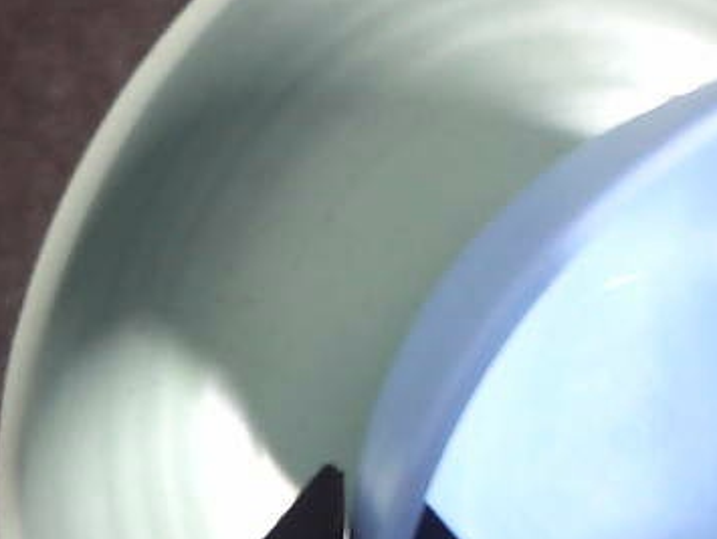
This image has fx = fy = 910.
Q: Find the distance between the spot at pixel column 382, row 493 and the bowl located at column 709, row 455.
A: 0.097 m
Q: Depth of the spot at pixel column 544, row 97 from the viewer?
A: 0.158 m
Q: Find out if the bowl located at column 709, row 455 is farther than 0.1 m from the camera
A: Yes
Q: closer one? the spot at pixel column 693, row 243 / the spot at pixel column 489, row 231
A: The spot at pixel column 489, row 231
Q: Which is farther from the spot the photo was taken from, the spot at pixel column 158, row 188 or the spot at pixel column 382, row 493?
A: The spot at pixel column 158, row 188
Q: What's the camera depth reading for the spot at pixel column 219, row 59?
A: 0.130 m
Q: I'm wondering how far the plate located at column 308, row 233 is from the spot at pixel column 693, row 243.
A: 0.064 m
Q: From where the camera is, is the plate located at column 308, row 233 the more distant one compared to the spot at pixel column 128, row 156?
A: Yes
